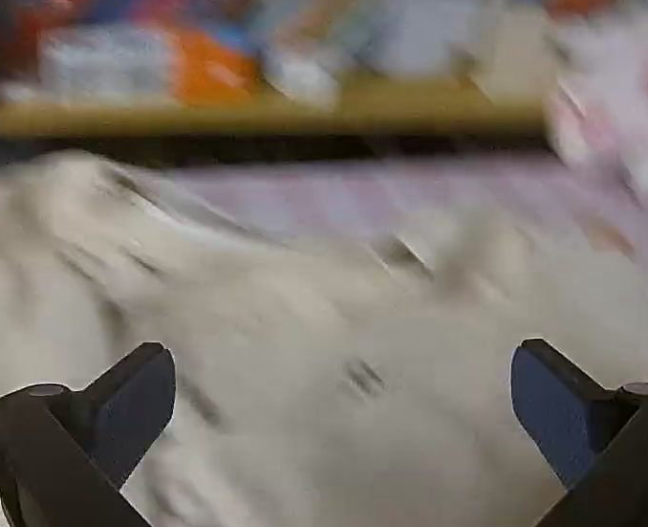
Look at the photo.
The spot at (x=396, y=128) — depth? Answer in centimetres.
Roughly 51.3 cm.
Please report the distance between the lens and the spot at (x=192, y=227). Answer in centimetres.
Roughly 42.0 cm.
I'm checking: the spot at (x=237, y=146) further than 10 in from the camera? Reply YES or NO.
YES.
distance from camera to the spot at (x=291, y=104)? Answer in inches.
Roughly 19.5 in.
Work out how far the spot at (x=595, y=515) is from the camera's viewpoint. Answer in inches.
Roughly 2.8 in.
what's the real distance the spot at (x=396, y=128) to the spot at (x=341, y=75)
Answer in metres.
Roughly 0.056 m.
